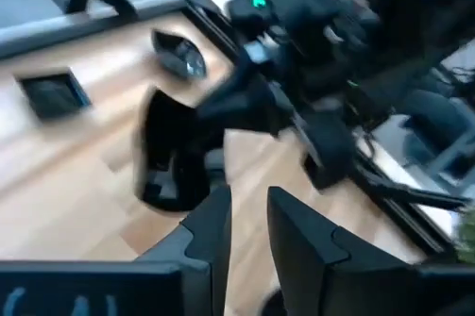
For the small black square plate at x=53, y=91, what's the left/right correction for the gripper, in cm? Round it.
left by 22
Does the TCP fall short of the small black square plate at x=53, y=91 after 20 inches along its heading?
No.
